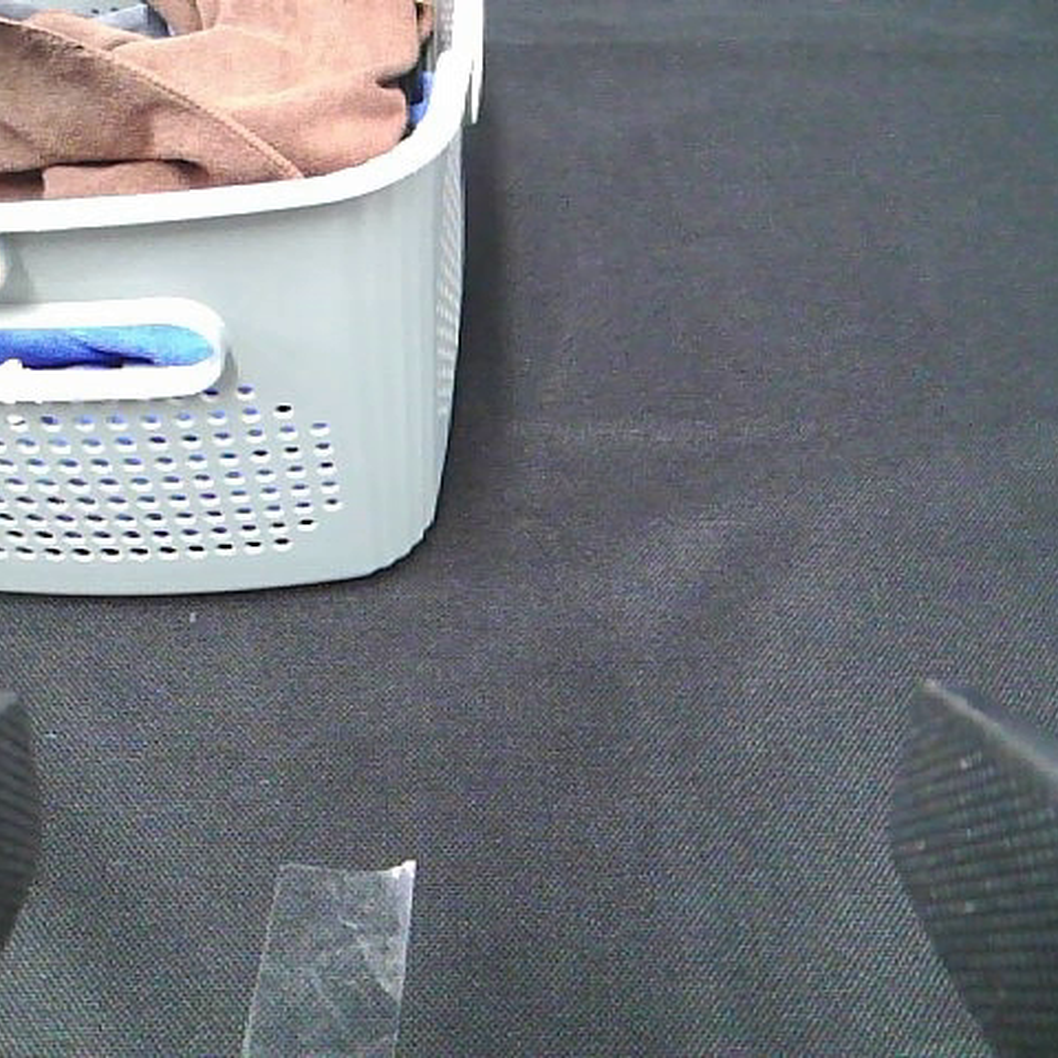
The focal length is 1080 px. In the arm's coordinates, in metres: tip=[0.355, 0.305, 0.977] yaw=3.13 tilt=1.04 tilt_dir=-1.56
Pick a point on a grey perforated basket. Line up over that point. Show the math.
Grey perforated basket: at (144, 472)
Going straight down, the gripper lands: below the image
Gap right in the image ≈ -0.106 m
Gap up in the image ≈ 0.175 m
Image right, in the arm's axes = (cos(yaw), sin(yaw)) = (cos(3.13), sin(3.13)) = (-1.000, 0.012)
Image up, in the arm's axes = (-sin(yaw), cos(yaw)) = (-0.012, -1.000)
Move = gap right × image right + gap up × image up = -0.106 × (-1.000, 0.012) + 0.175 × (-0.012, -1.000) = (0.104, -0.176) m
Goal = tip + move = (0.355, 0.305) + (0.104, -0.176) = (0.459, 0.129) m
Length of the move = √(0.104² + (-0.176)²) = 0.204 m
Lined up to begin with (within 0.02 m)? 0.204 ≥ 0.02, so no
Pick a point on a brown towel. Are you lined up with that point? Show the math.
Brown towel: at (175, 100)
Going straight down, the gripper lands: below the image
Gap right in the image ≈ -0.115 m
Gap up in the image ≈ 0.336 m
Image right, in the arm's axes = (cos(yaw), sin(yaw)) = (cos(3.13), sin(3.13)) = (-1.000, 0.012)
Image up, in the arm's axes = (-sin(yaw), cos(yaw)) = (-0.012, -1.000)
Move = gap right × image right + gap up × image up = -0.115 × (-1.000, 0.012) + 0.336 × (-0.012, -1.000) = (0.111, -0.337) m
Goal = tip + move = (0.355, 0.305) + (0.111, -0.337) = (0.466, -0.032) m
Length of the move = √(0.111² + (-0.337)²) = 0.355 m
Lined up (within 0.02 m)? 0.355 ≥ 0.02, so no
